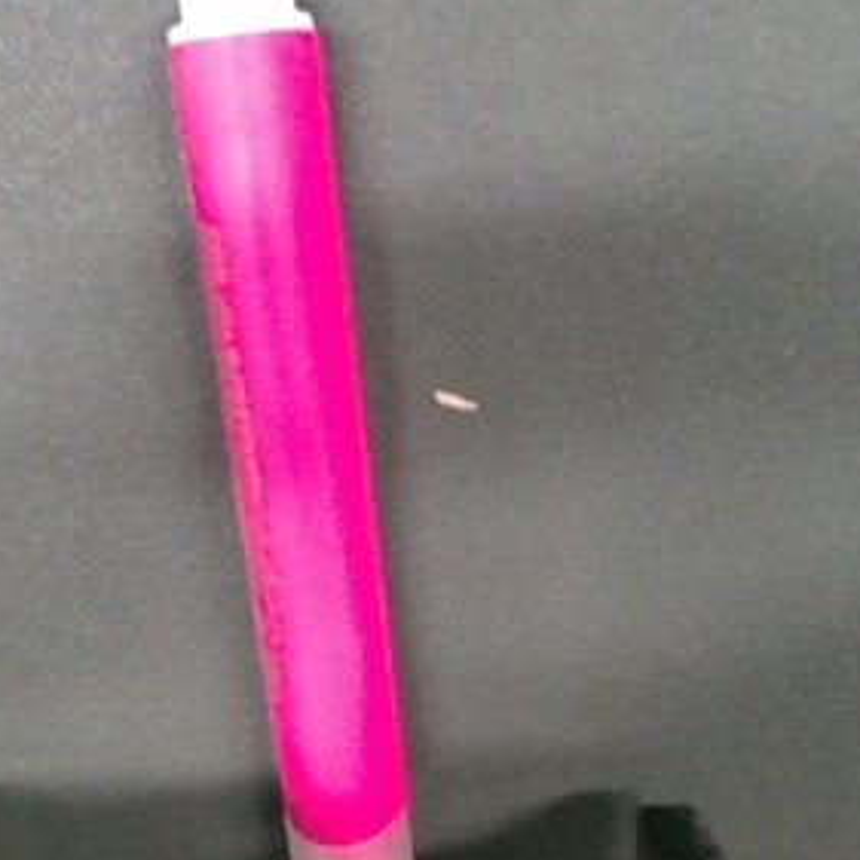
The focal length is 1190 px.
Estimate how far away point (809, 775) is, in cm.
15.9
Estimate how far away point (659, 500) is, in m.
0.15
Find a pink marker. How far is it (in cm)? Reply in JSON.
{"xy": [249, 78], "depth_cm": 12.2}
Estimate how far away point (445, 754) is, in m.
0.16
